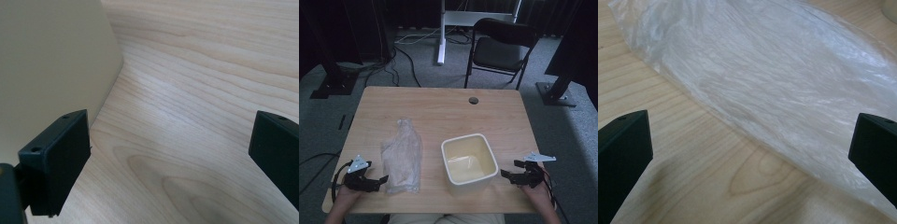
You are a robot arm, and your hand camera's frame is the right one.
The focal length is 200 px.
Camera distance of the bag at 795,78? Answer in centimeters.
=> 15.5 cm.
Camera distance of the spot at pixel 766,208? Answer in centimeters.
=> 10.1 cm.
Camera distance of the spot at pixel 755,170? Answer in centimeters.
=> 11.1 cm.
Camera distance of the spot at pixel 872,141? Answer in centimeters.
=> 8.1 cm.
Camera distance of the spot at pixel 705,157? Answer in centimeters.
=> 11.0 cm.
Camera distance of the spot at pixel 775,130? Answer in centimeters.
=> 12.7 cm.
